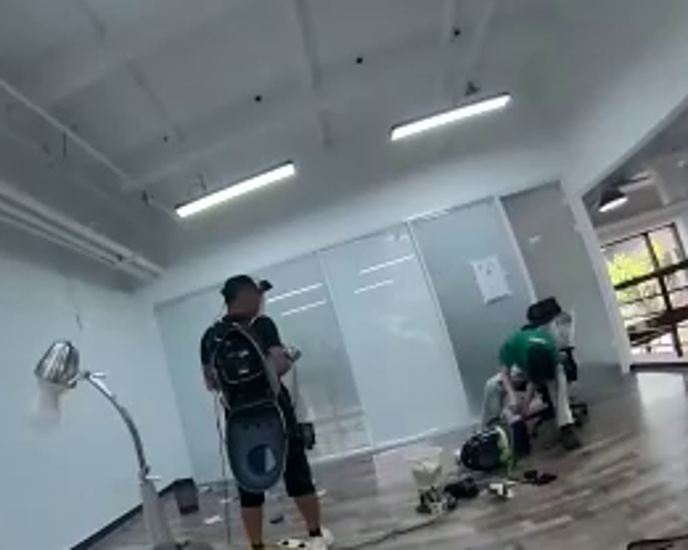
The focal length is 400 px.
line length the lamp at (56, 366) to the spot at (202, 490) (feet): 14.0
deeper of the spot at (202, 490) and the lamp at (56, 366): spot at (202, 490)
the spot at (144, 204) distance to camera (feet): 15.6
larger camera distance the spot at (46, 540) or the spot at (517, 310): spot at (517, 310)
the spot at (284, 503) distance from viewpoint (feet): 9.8
